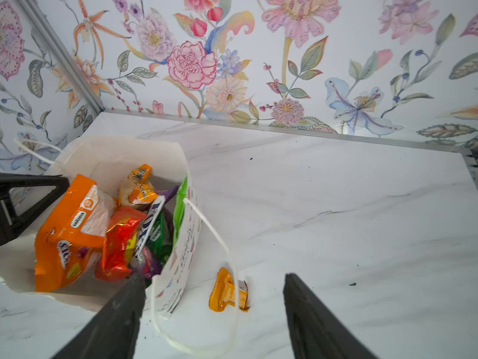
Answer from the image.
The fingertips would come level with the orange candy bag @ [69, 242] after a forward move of 12.0 cm.
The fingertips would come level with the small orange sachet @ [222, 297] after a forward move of 17.5 cm.
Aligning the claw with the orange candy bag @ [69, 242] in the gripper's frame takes 17.1 cm left and 9.6 cm down.
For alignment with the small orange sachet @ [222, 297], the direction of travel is right.
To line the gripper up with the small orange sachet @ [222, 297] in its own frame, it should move 2.3 cm right and 28.3 cm down.
